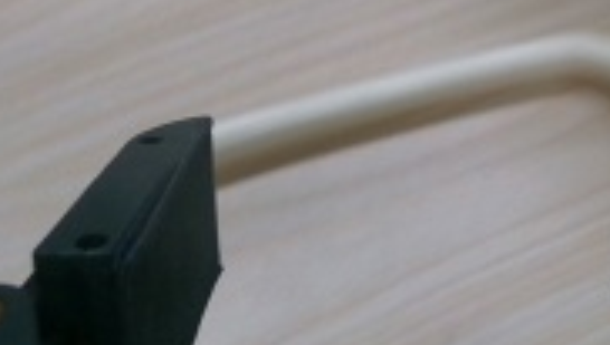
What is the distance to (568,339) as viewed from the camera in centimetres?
18.4

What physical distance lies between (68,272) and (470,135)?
152 millimetres

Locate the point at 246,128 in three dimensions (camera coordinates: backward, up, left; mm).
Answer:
(-207, 13, 16)

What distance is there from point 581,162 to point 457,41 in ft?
0.169

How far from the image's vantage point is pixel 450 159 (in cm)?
20.3

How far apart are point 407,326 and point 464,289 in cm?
1.8

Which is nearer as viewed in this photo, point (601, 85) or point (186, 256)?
point (186, 256)

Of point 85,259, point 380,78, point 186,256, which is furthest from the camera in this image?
point 380,78

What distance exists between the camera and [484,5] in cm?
22.3

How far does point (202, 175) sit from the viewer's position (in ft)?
0.324

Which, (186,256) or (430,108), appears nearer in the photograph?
(186,256)

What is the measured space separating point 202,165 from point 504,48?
0.144 metres

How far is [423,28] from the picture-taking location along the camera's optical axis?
8.65 inches

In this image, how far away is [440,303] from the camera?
188 mm

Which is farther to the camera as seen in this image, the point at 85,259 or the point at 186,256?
the point at 186,256

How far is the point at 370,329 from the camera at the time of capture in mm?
186

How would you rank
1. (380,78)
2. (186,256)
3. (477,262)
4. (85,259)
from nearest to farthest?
1. (85,259)
2. (186,256)
3. (477,262)
4. (380,78)

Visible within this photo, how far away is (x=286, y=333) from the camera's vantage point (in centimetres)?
18.7

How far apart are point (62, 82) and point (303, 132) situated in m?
0.072

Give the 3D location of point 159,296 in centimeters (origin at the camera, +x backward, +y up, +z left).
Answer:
(-8.2, -1.3, 1.6)

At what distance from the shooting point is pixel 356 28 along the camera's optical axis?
0.220 metres

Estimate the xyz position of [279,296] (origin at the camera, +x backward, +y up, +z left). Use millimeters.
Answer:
(-190, -31, 6)

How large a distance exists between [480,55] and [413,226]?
5.9cm
